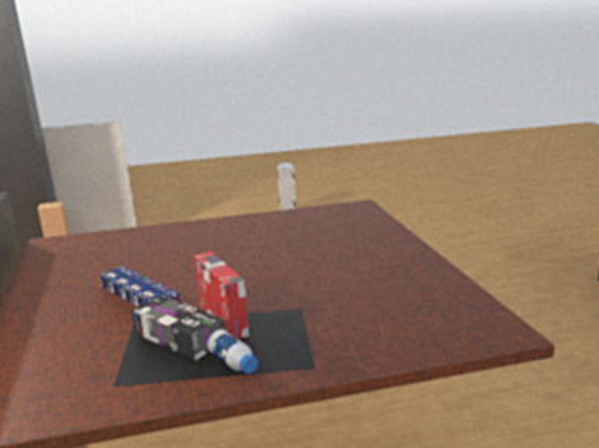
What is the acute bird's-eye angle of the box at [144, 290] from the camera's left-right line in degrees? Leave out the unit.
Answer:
44
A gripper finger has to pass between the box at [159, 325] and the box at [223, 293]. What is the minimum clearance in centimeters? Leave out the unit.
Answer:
1
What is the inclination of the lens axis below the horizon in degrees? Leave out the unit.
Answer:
20
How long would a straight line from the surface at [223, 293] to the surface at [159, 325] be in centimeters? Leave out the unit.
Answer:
14
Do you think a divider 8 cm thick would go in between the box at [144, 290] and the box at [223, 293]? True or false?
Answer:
False.
